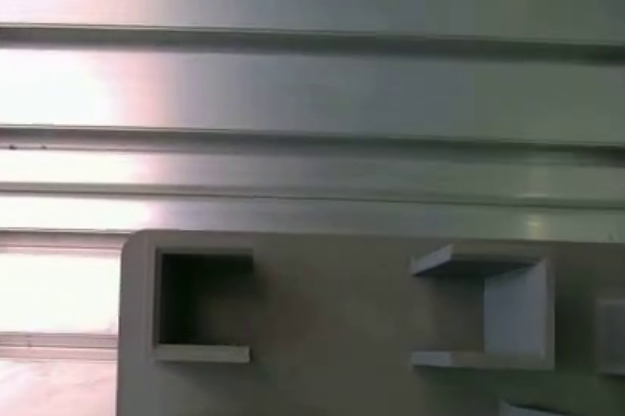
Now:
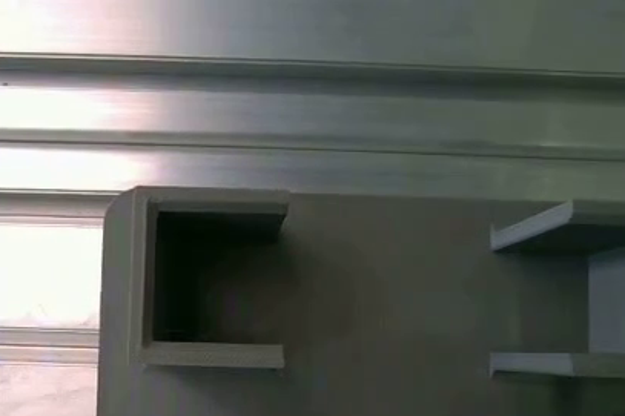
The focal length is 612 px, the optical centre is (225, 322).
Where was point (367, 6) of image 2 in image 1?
[319, 89]
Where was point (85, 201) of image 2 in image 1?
[106, 237]
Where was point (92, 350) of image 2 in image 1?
[113, 350]
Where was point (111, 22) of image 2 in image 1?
[125, 101]
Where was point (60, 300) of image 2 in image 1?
[88, 312]
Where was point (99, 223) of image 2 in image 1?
[117, 254]
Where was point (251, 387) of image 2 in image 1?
[231, 377]
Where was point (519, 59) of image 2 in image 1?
[435, 128]
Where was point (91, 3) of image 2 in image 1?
[110, 87]
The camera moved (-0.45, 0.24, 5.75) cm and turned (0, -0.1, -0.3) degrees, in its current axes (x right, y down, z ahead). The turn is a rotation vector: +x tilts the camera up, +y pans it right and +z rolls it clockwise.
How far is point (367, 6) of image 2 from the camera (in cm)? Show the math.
Same point in image 1: (319, 89)
Lens distortion: small
Corrected for the turn = (319, 89) rotated by (0, 0.1, 0.3) degrees = (321, 89)
Parallax in y = 89 - 6 = 83 px
Pixels from centre = 89 - 322 = -233 px
Depth = (focal length * move down - pixels from centre * move ahead) / parallax = (612 * 0.24 - (-233) * 5.75) / 83 = (146.88 - (-1339.75)) / 83 = 1486.63 / 83 = 17.9 cm
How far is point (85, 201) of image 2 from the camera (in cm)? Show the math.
Same point in image 1: (106, 237)
Lens distortion: small
Corrected for the turn = (106, 237) rotated by (0, 0.1, 0.3) degrees = (108, 236)
Parallax in y = 236 - 201 = 35 px
Pixels from centre = 236 - 322 = -86 px
Depth = (focal length * move down - pixels from centre * move ahead) / parallax = (612 * 0.24 - (-86) * 5.75) / 35 = (146.88 - (-494.5)) / 35 = 641.38 / 35 = 18.3 cm
